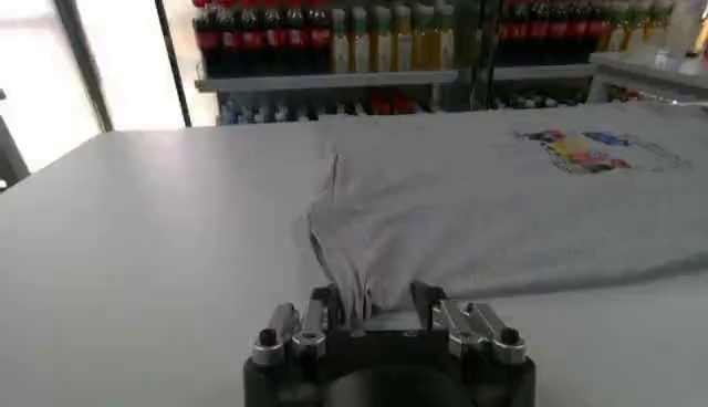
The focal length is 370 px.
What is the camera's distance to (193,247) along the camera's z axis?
27.8 centimetres

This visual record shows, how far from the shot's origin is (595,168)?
394 millimetres

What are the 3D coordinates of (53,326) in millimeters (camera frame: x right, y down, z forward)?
(-175, 69, 210)

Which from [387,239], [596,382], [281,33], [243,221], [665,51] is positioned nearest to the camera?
[596,382]

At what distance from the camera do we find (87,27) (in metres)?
1.65

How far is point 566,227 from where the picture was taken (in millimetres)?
295

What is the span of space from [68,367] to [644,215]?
421mm

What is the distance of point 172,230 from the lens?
299mm

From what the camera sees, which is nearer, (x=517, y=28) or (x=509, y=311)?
(x=509, y=311)

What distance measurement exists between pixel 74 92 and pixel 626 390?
232.7 centimetres

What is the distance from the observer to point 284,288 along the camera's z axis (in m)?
0.24

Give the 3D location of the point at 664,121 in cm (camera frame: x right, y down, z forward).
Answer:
(45.0, -12.7, 52.8)

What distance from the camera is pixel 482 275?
244mm

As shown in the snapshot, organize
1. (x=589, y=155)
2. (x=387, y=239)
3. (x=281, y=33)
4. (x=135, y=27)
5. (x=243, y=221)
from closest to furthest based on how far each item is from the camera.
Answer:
(x=387, y=239) → (x=243, y=221) → (x=589, y=155) → (x=281, y=33) → (x=135, y=27)

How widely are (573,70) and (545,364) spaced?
1.45m

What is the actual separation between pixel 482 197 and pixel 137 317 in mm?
289

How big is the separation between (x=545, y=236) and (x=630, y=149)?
0.844 feet

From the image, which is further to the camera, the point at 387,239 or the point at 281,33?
the point at 281,33

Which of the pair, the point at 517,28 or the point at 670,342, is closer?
the point at 670,342

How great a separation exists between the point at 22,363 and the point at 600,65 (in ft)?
4.68

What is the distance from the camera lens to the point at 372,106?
1.37 m

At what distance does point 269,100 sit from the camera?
1.45 meters

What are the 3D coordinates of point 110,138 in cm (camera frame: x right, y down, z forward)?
(-33.7, -9.5, 49.7)
